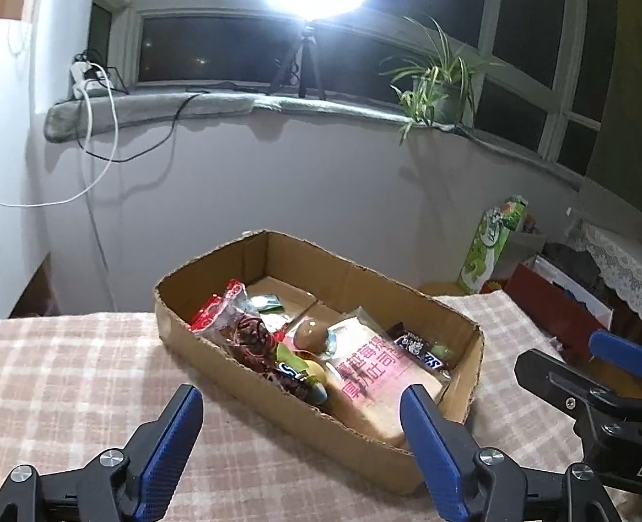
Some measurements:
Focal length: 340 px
1. The black candy located at <410, 343> or the point at <332, 93>, which one's closer?
black candy located at <410, 343>
2. The pink bread pack located at <375, 370> or the open cardboard box located at <253, 375>, which one's closer?
open cardboard box
3. The point at <552, 103> or the point at <361, 193>, which one's closer?
point at <361, 193>
4. The point at <336, 145> or the red bag located at <226, 315>, which one's closer?
red bag located at <226, 315>
5. The point at <395, 247> or the brown egg pack located at <311, 334>, which one's closer?
brown egg pack located at <311, 334>
